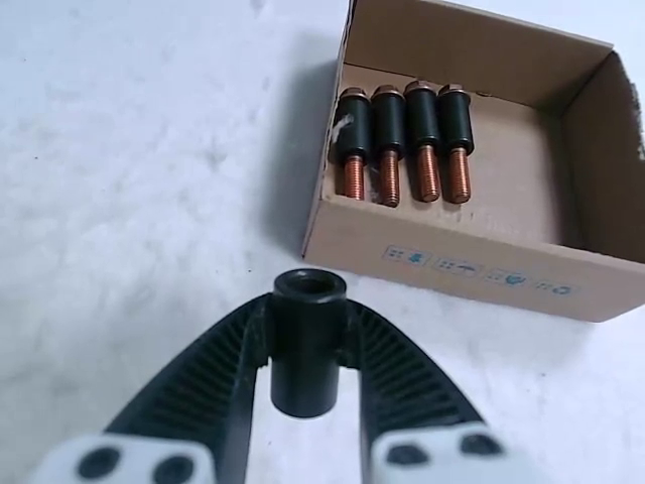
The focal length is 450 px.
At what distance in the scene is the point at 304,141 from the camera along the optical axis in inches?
9.82

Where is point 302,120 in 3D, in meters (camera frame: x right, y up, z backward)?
(-0.018, 0.069, -0.258)

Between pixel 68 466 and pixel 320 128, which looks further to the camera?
pixel 320 128

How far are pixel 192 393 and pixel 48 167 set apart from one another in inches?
6.90

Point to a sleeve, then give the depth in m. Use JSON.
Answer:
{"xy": [307, 353], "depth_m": 0.124}

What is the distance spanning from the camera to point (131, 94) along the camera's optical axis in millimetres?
246

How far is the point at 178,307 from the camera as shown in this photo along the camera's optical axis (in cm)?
19.1

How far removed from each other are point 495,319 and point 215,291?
0.423 ft

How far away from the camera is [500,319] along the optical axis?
8.42 inches

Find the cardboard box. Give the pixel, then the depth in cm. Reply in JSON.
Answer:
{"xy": [454, 273], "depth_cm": 19.8}

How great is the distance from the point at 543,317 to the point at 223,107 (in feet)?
0.653

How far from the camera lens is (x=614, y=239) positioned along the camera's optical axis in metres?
0.226

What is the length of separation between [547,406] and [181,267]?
6.68 inches

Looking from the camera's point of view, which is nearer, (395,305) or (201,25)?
(395,305)

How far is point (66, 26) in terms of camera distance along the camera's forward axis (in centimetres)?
26.4

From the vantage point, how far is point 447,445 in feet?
0.253

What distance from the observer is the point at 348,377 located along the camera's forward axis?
188 millimetres

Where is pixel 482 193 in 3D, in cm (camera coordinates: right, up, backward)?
(8.0, 2.7, -24.8)

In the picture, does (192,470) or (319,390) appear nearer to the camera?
(192,470)
